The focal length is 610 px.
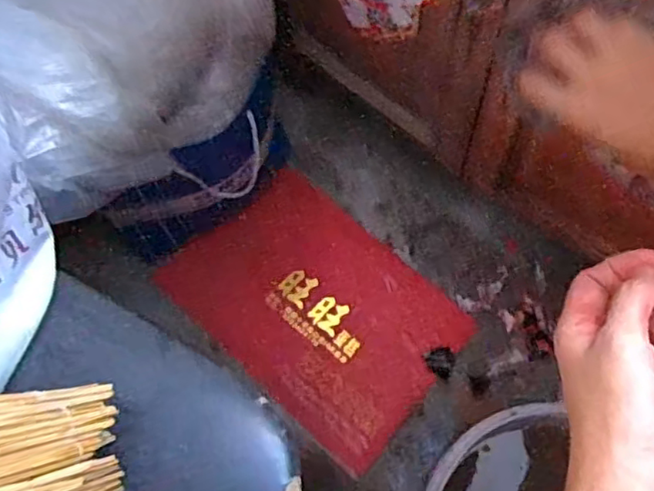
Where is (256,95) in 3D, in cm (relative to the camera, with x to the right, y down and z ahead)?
(-7.2, -16.1, 65.2)

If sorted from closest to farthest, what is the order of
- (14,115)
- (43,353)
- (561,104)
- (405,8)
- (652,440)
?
(652,440) < (561,104) < (43,353) < (14,115) < (405,8)

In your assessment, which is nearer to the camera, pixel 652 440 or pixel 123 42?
pixel 652 440

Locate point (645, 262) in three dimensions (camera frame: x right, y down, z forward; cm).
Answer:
(18.1, 1.0, 32.5)

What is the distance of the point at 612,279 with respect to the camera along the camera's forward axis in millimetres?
341

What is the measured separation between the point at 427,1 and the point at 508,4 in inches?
4.24

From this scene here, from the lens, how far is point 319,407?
2.783 feet

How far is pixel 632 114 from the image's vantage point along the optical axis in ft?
1.266

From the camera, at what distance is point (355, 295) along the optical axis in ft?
2.978

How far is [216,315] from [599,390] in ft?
2.103

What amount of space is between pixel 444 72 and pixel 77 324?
40.7cm

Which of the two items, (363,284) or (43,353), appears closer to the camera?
(43,353)

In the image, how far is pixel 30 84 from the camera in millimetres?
529

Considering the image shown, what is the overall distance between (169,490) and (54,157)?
0.950 feet

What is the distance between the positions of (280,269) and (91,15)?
1.514ft

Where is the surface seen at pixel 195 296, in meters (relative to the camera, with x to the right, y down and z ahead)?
(-0.165, 0.062, 0.848)

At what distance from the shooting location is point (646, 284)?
30.4 centimetres

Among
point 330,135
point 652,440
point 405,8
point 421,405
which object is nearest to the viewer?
point 652,440

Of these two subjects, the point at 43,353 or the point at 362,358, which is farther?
the point at 362,358

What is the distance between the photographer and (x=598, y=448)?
0.273 m

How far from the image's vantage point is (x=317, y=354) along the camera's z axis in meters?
0.876

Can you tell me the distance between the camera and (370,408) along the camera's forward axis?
849 millimetres

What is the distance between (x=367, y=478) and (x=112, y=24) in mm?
607
